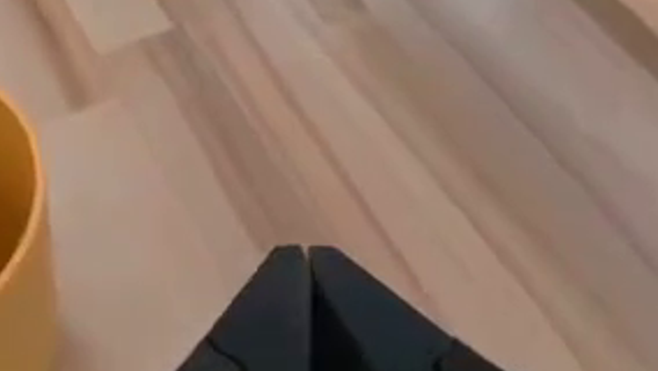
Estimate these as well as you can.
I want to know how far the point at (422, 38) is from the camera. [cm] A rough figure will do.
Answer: 40 centimeters
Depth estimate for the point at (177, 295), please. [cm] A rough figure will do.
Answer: 30 centimeters
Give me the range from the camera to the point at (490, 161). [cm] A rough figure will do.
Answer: 36 centimeters
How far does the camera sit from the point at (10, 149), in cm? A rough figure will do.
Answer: 20 centimeters
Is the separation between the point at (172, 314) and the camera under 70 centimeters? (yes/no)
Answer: yes
